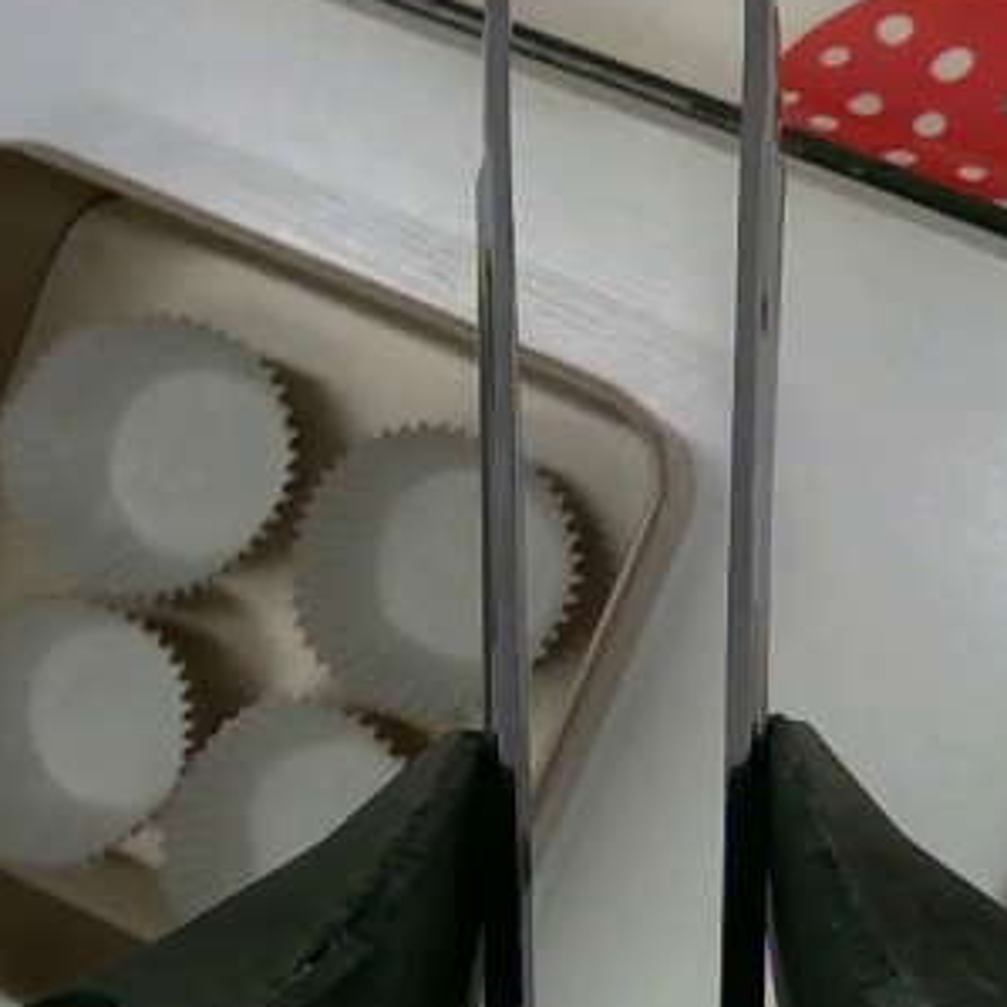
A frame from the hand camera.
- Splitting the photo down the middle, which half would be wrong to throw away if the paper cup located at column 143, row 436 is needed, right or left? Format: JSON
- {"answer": "left"}
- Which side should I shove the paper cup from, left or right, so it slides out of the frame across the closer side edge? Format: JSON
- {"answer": "right"}
